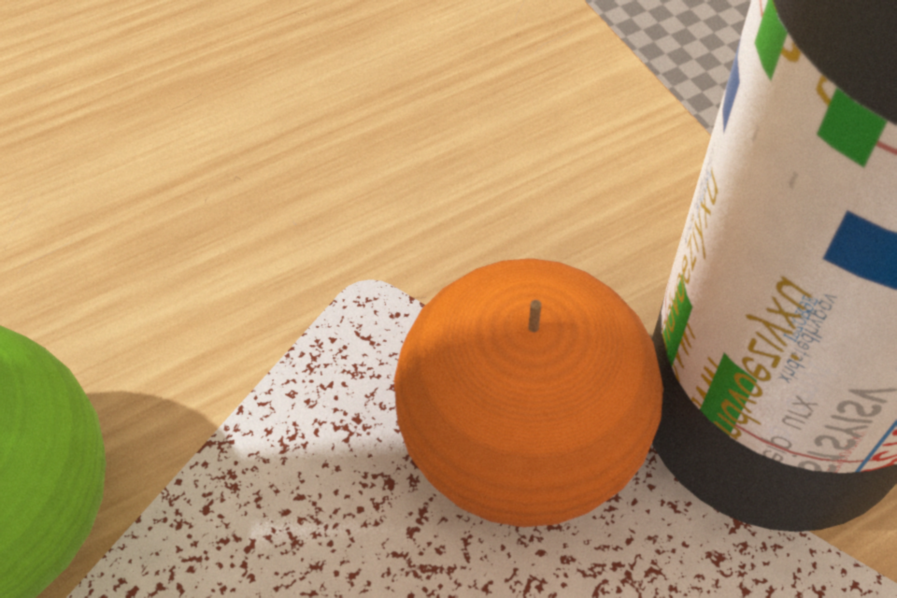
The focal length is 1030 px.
d(the surface at (734, 449), the surface at (480, 446)): 6.4 cm
d(the surface at (350, 513), the surface at (34, 565)): 8.1 cm
d(the surface at (597, 40), the surface at (206, 8)): 14.7 cm
depth reading for the surface at (350, 513): 27.9 cm
